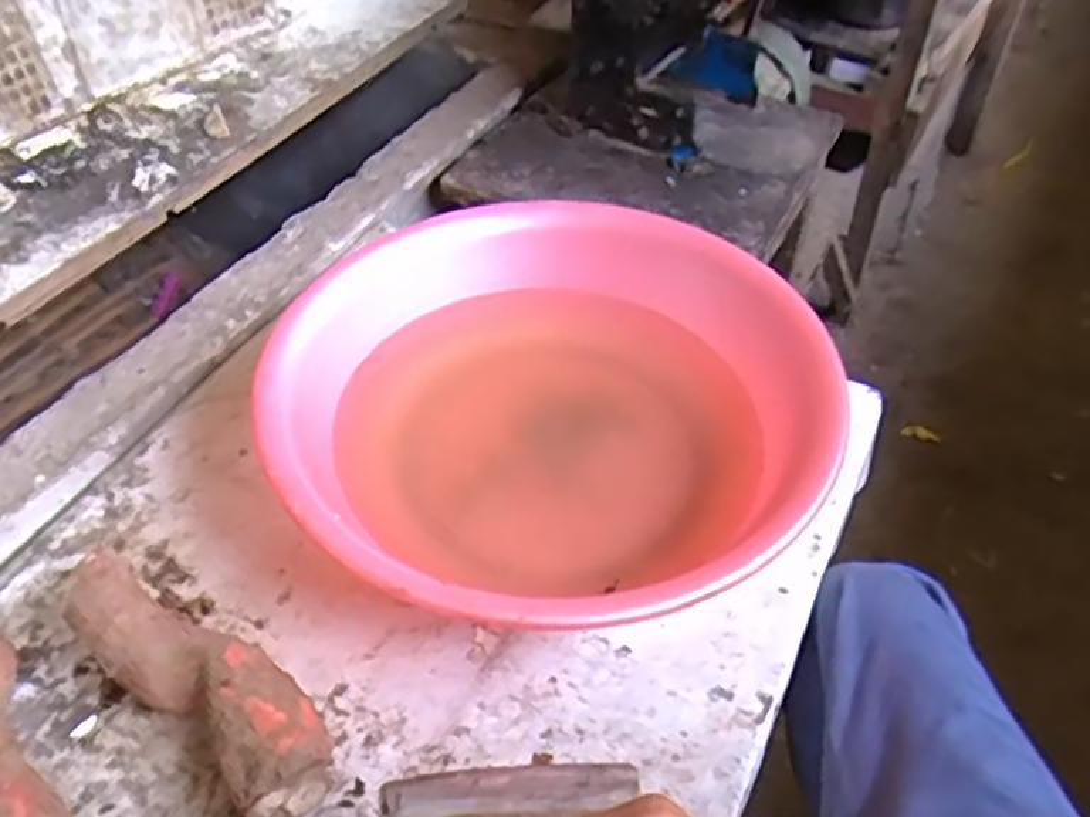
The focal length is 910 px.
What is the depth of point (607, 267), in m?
0.62
